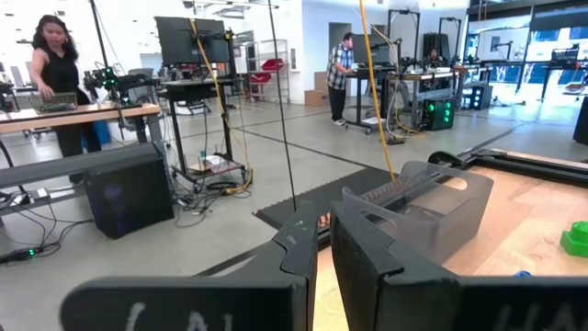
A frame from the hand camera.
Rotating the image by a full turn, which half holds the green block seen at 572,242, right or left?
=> right
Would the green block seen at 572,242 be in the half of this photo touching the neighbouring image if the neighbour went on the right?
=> yes
